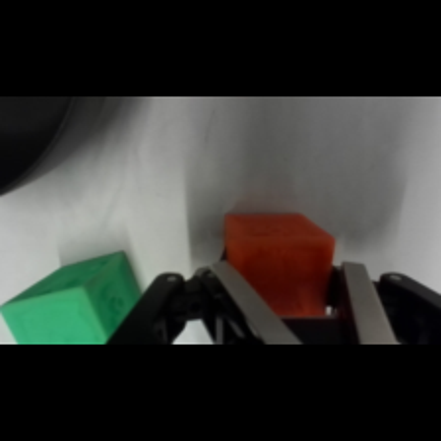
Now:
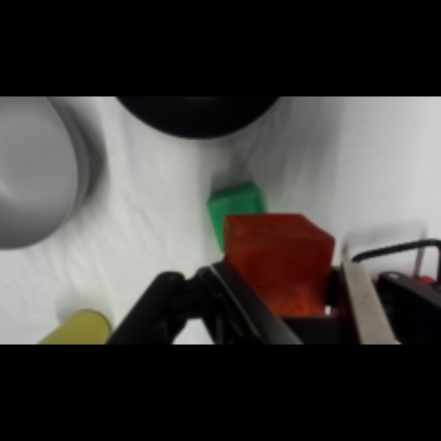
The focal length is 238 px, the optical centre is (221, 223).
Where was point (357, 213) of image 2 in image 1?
hidden
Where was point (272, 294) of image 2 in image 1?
moved
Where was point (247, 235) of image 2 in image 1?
moved
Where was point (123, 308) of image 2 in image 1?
out of view
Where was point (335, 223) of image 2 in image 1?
hidden
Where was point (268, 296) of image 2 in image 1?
moved
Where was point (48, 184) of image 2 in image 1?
out of view
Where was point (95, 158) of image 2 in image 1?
out of view
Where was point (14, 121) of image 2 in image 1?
out of view
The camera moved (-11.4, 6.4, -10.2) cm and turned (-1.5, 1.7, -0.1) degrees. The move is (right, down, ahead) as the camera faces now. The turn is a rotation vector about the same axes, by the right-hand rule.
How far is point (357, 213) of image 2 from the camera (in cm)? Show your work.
Match in image 1: hidden, so can't triangulate
Estimated depth ≈ 28.0 cm
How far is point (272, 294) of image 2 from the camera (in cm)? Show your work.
Match in image 1: it moved, so can't triangulate
Estimated depth ≈ 12.3 cm
